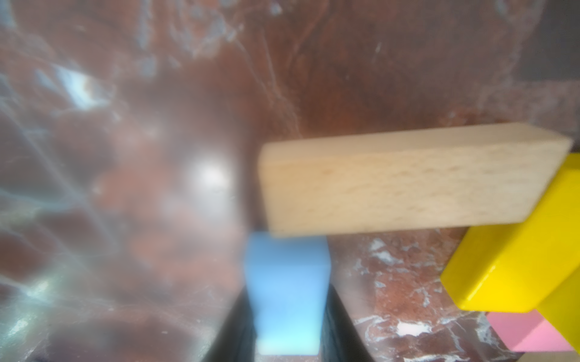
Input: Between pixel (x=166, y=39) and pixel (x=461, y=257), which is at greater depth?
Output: Pixel (x=461, y=257).
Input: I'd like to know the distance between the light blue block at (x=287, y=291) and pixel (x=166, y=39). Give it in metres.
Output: 0.079 m.
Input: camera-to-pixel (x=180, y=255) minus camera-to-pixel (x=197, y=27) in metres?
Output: 0.038 m.
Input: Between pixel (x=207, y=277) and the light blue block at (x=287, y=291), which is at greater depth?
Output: Pixel (x=207, y=277).
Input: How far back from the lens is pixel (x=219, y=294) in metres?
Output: 0.100 m.
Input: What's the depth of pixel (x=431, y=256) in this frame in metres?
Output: 0.087 m.
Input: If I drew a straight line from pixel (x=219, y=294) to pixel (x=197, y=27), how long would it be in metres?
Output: 0.102 m.
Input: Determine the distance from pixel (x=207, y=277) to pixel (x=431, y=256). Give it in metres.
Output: 0.099 m.
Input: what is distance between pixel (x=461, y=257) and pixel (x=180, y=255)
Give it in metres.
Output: 0.115 m.
